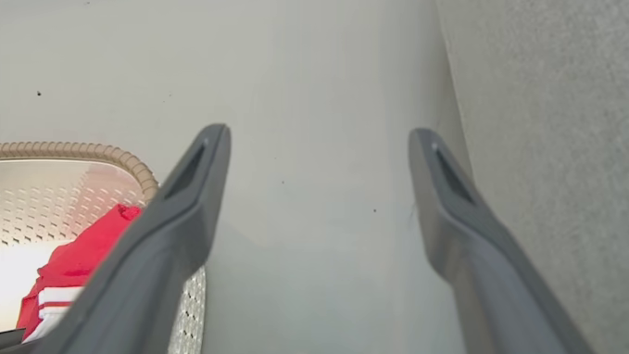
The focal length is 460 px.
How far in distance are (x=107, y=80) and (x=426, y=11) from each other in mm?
405

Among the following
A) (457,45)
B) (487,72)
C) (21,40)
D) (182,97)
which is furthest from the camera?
(21,40)

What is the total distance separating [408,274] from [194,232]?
0.34m

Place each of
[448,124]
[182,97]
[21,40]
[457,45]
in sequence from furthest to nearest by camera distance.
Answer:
[21,40] → [182,97] → [448,124] → [457,45]

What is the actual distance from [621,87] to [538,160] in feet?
0.18

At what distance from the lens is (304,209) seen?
441 millimetres

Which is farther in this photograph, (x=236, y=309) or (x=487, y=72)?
(x=236, y=309)

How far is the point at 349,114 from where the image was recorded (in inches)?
18.84

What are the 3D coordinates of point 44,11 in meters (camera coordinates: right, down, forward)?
(-0.401, -0.244, 0.641)

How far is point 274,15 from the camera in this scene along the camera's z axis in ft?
1.84

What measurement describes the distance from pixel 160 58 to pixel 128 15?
11.0 centimetres

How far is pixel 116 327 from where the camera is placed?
0.07 m

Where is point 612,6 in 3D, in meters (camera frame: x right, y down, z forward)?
(0.089, -0.051, 0.126)

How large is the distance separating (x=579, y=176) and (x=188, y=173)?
0.12 m

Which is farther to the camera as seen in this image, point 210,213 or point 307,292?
point 307,292

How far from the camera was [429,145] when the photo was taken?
9.7cm

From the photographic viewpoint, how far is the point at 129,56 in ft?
1.87

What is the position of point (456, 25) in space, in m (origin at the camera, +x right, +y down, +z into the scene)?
(0.097, -0.104, 0.297)

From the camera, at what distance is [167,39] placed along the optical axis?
0.57 meters

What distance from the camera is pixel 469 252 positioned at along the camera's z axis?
0.246ft

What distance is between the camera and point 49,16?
2.078 feet

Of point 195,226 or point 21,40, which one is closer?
point 195,226

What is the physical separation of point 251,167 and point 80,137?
21.8 cm
